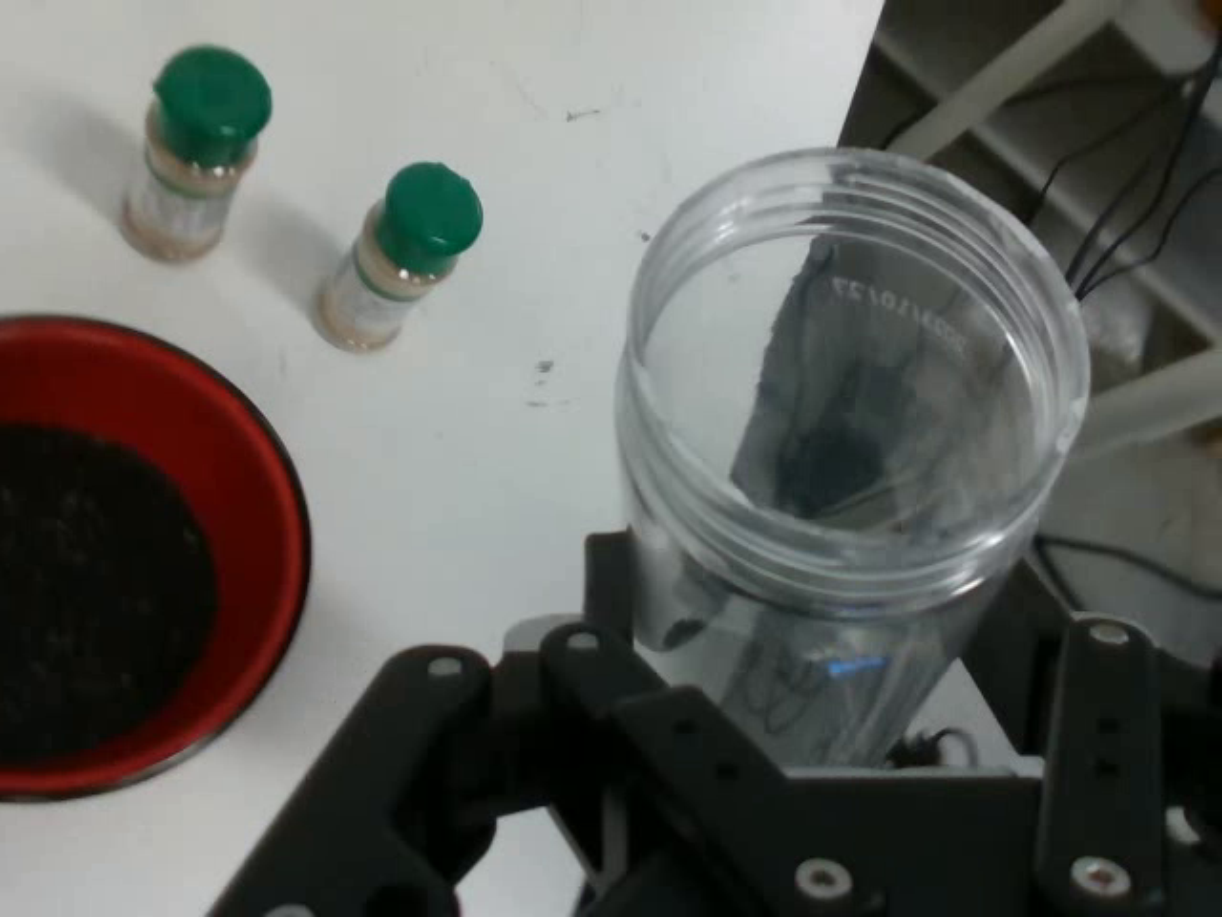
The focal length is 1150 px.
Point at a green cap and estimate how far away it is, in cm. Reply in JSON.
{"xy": [214, 94], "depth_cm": 38.7}
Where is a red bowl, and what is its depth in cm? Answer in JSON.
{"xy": [117, 383], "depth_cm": 40.2}
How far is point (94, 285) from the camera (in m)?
0.451
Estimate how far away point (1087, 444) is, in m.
0.850
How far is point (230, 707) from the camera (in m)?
0.371
